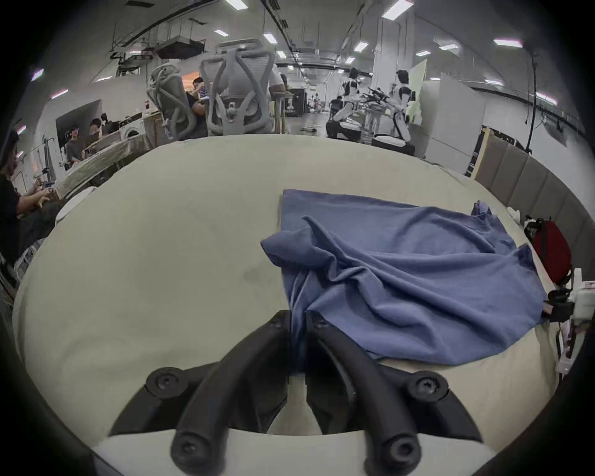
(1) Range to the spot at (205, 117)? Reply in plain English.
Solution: The camera is 105.0 centimeters from the spot at (205, 117).
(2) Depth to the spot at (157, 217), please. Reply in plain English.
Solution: Estimated at 23.2 centimeters.
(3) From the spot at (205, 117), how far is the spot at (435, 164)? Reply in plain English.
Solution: About 160.2 centimeters, straight-line.
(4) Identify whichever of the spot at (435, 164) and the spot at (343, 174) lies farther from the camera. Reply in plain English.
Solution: The spot at (435, 164) is more distant.
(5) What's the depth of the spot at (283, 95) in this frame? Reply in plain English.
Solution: Roughly 113.4 centimeters from the viewpoint.
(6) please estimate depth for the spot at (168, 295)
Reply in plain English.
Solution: Estimated at 14.1 centimeters.
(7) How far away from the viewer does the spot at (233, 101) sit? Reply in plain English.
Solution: Its depth is about 87.6 centimeters.
